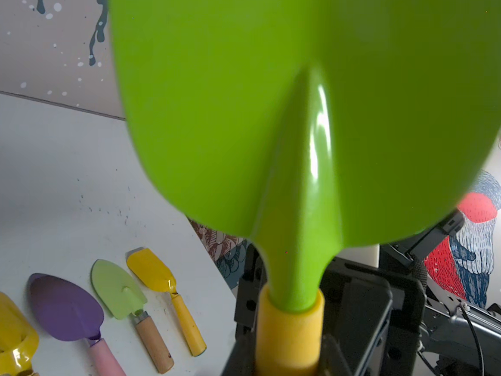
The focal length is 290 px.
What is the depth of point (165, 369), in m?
0.422
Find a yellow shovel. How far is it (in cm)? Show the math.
Position in the image: (149, 268)
Edges: (136, 251), (206, 347)
Size in pixels = √((206 − 136)² + (347 − 251)²) = 119 px
Physical size ≈ 20.0 cm
Depth = focal length × physical size ÷ size in pixels = 290 × 20.0 ÷ 119 = 48.7 cm
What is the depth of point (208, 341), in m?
0.549
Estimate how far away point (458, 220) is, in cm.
20.3
